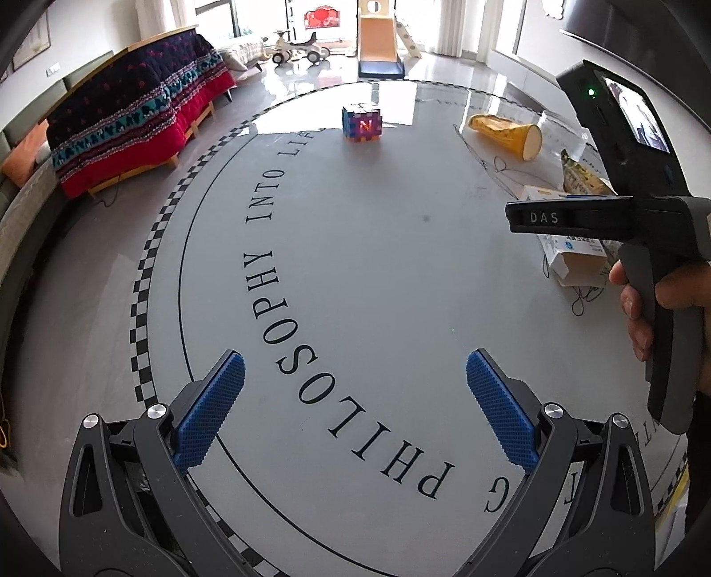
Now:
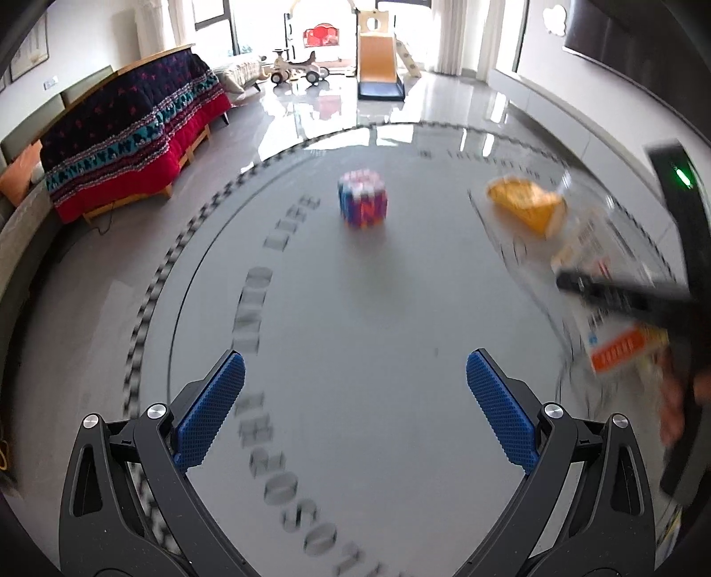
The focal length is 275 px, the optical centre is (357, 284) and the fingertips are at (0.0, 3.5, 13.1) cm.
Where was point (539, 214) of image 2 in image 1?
[515, 135]
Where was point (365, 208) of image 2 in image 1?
[364, 125]
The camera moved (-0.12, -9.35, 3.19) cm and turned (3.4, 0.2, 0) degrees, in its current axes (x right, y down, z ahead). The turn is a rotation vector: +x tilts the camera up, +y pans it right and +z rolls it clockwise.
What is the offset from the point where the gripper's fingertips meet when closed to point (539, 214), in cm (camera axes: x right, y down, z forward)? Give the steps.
Match in image 1: (515, 135)
Lens distortion: too large to triangulate
Estimated depth ≈ 24.6 cm
Right of the camera ≈ 20.0 cm
Down from the camera ≈ -7.7 cm
From the fingertips = (right, down, depth) - fingertips = (20.0, -7.7, 24.6) - (0.0, 3.5, 13.1) = (20.0, -11.2, 11.5) cm
Between the fingers? no
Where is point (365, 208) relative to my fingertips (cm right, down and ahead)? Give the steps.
Match in image 1: (364, 125)
Lens distortion: too large to triangulate
Estimated depth ≈ 25.5 cm
Right of the camera ≈ 0.8 cm
Down from the camera ≈ -7.2 cm
From the fingertips = (right, down, depth) - fingertips = (0.8, -7.2, 25.5) - (0.0, 3.5, 13.1) = (0.8, -10.7, 12.4) cm
Between the fingers? no
